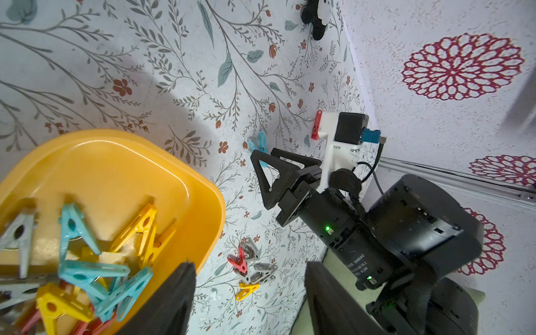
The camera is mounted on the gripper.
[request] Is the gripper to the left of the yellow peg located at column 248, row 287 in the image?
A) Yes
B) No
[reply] B
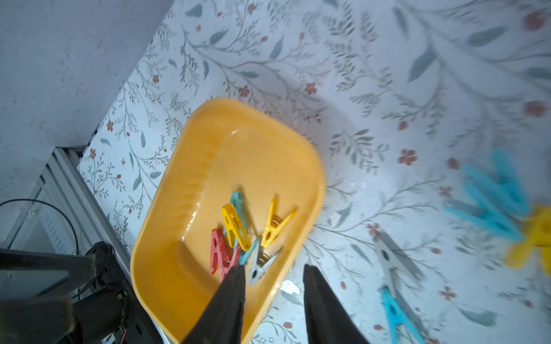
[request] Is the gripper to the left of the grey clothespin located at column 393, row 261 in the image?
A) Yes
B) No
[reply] A
